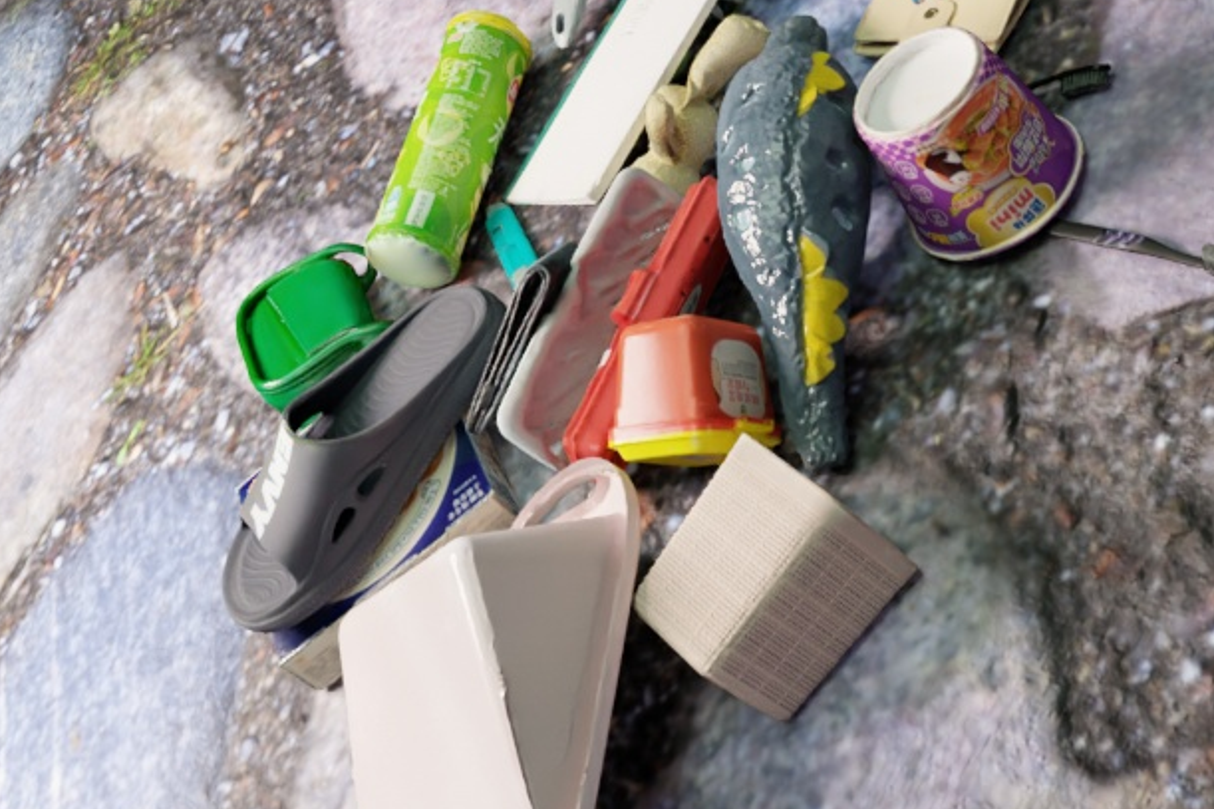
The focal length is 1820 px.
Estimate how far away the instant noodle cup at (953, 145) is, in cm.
104.0
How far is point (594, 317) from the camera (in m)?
1.092
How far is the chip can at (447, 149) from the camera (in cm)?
137.1
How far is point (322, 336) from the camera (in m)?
1.311
